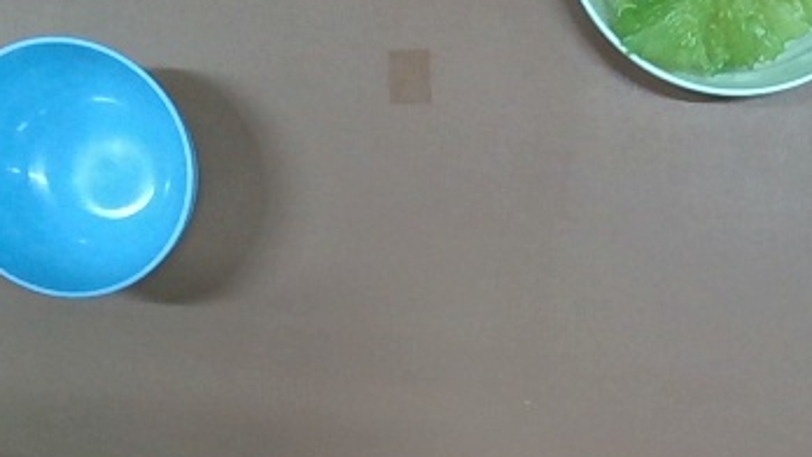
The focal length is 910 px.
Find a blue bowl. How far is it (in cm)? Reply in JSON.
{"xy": [66, 148], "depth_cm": 51.5}
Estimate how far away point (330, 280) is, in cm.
53.3
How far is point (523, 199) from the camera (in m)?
0.523
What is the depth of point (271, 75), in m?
0.513
